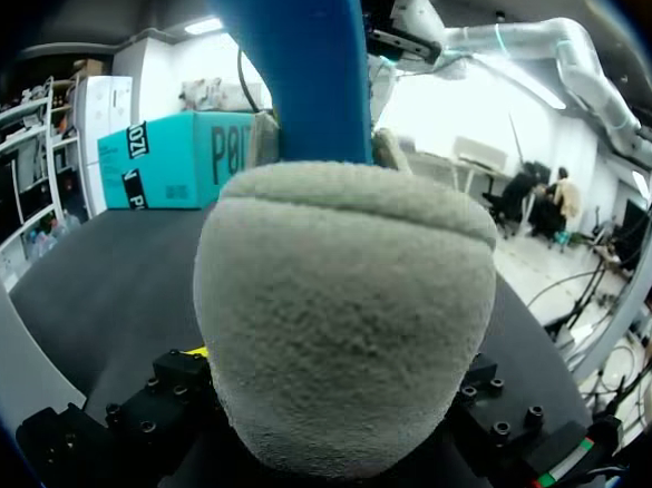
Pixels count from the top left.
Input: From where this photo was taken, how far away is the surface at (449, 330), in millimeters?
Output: 38
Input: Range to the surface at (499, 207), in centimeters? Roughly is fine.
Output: 249
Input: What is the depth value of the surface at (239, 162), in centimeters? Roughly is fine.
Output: 45
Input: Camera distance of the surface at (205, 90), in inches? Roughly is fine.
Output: 97
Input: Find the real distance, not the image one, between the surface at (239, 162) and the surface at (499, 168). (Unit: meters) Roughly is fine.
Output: 4.00
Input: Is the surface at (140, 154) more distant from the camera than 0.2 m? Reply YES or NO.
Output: YES
